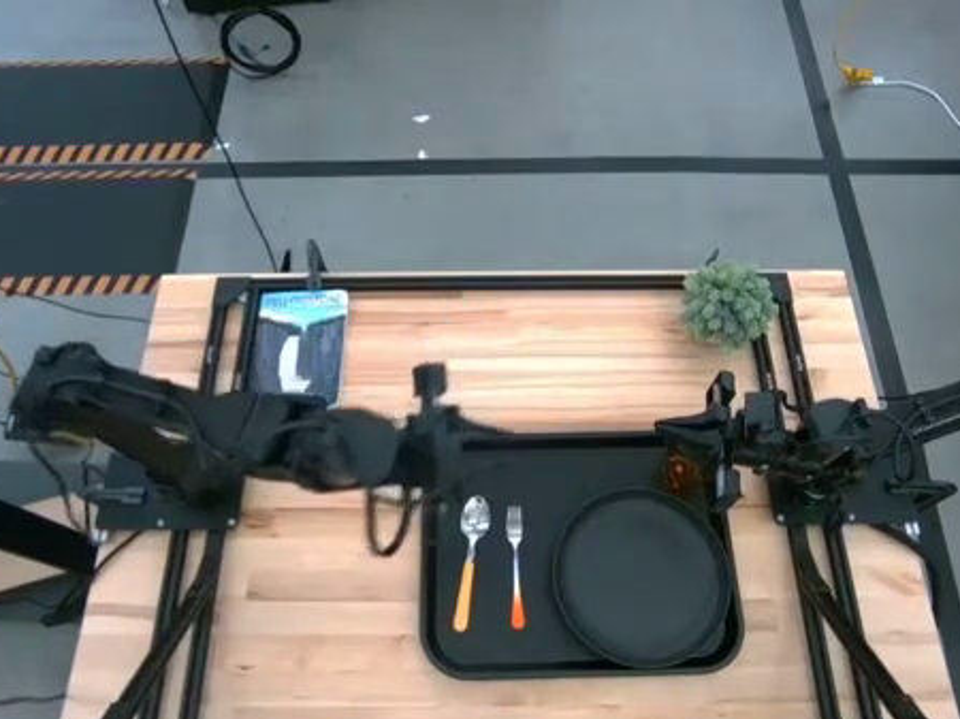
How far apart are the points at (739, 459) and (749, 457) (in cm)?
1.3
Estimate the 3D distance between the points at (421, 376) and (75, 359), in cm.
31.8
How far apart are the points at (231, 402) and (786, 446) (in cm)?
63.0
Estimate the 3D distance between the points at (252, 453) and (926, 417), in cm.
77.4
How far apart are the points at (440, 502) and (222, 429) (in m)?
0.212
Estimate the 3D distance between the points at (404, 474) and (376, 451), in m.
0.081
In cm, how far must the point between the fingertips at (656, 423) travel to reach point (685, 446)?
4.8
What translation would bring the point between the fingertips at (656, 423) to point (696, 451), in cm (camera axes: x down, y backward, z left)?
3.5, 0.0, -5.1
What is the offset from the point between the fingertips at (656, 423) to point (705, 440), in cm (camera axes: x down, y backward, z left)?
1.9, 2.6, -5.3
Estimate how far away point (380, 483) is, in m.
0.642
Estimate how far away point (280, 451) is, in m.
0.601
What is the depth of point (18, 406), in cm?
67.4
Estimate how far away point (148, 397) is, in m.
0.615
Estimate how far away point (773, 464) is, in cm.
83.3
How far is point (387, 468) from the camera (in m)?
0.635
